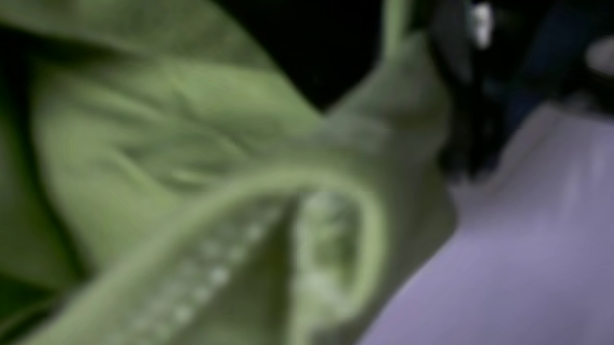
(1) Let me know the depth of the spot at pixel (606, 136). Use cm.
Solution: 34.9
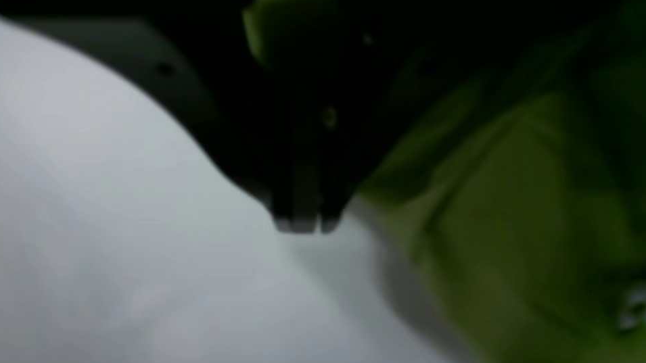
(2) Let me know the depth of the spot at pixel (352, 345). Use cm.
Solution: 18.3
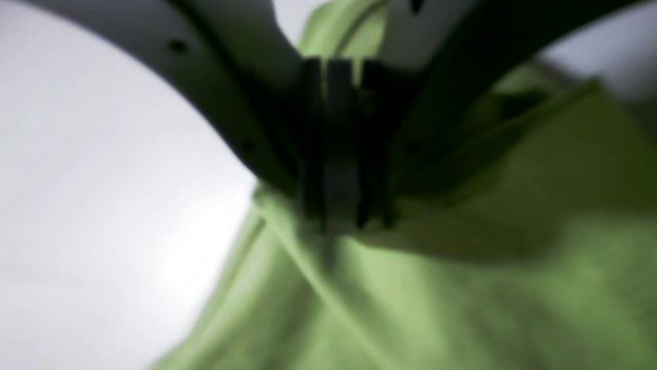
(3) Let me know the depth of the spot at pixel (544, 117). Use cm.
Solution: 10.0
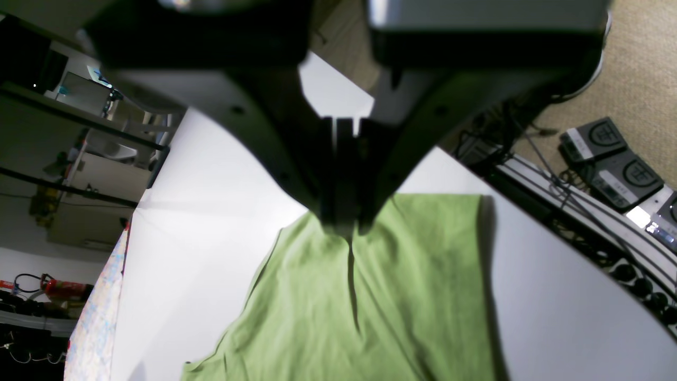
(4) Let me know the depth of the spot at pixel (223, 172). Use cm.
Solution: 49.9
